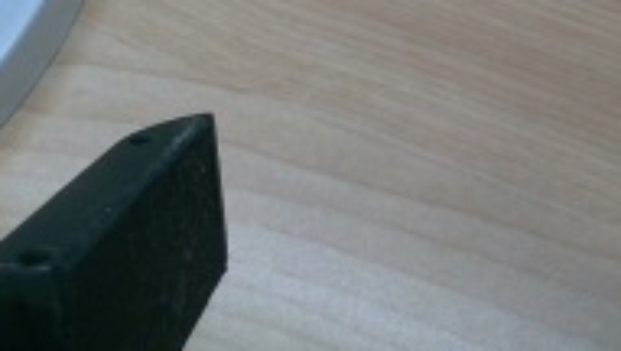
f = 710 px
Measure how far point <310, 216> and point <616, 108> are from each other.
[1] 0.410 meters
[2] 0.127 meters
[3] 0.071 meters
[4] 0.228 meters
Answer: [3] 0.071 meters
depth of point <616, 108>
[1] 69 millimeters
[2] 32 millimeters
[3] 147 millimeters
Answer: [3] 147 millimeters
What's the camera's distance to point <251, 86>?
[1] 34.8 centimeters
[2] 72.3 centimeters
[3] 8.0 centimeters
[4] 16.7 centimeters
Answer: [4] 16.7 centimeters
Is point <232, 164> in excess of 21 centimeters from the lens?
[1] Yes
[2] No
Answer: [2] No
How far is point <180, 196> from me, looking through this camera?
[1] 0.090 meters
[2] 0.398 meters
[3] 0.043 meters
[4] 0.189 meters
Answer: [1] 0.090 meters
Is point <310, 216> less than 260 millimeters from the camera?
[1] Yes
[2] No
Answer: [1] Yes
